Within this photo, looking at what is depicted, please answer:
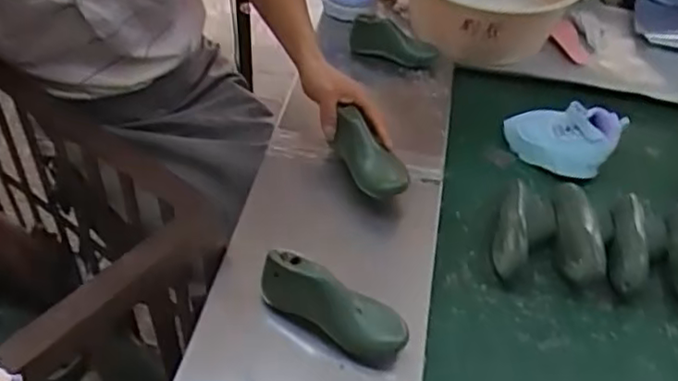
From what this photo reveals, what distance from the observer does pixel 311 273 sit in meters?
0.695

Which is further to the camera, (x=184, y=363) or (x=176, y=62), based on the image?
(x=176, y=62)

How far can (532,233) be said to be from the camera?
0.841 m

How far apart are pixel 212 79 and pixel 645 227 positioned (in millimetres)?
706

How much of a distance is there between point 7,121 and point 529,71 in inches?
34.44

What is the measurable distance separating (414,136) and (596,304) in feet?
1.140

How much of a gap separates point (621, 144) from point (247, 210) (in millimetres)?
548

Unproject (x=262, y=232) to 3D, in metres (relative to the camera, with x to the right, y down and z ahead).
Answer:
(-0.105, 0.057, 0.908)

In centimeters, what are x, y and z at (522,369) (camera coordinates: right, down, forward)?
(20.5, 20.0, 74.9)

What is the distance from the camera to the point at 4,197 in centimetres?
134.2

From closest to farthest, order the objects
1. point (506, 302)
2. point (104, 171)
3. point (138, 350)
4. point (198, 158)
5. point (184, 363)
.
point (184, 363)
point (506, 302)
point (104, 171)
point (198, 158)
point (138, 350)

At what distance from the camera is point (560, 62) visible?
3.580 ft

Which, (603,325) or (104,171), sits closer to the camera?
(603,325)

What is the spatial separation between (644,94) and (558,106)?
151 millimetres

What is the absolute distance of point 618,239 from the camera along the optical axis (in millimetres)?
830

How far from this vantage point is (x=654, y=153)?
0.988m

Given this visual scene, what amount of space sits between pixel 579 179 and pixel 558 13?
273 mm

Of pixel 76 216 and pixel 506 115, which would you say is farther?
pixel 76 216

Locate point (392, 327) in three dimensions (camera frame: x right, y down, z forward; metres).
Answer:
(0.055, 0.142, 0.692)

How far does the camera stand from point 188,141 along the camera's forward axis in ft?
3.362

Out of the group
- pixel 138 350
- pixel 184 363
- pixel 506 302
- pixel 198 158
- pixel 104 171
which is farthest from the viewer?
pixel 138 350

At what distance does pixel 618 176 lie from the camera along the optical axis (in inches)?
38.14

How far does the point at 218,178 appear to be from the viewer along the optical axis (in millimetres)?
1002
